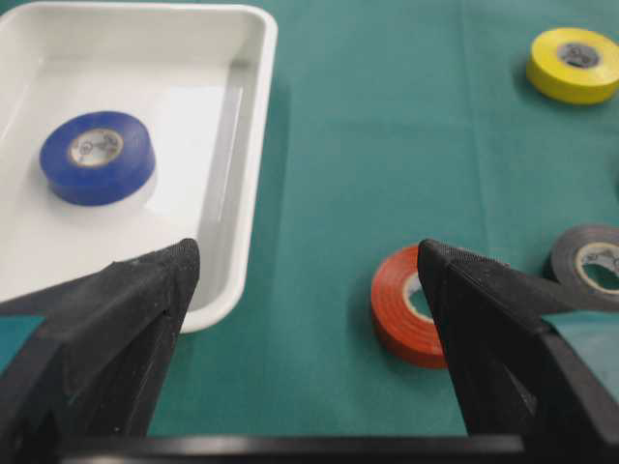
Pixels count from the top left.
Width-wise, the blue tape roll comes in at 3 in.
